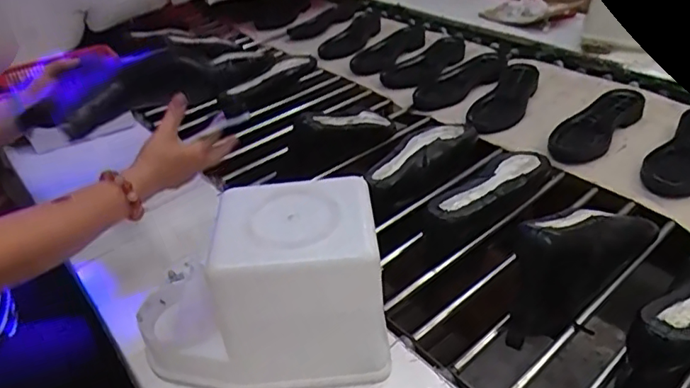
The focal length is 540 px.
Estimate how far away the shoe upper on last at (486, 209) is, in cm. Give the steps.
Opposite edges: (426, 243), (548, 159)
Real size ≈ 21.3 cm
Size in pixels = √((548 - 426)² + (243 - 159)²) = 148 px
Distance = focal length · real size / size in pixels = 540 · 21.3 / 148 = 77.7 cm
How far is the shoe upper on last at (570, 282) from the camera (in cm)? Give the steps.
Opposite edges: (508, 346), (639, 216)
Real size ≈ 22.1 cm
Size in pixels = √((639 - 508)² + (346 - 216)²) = 185 px
Distance = focal length · real size / size in pixels = 540 · 22.1 / 185 = 64.5 cm
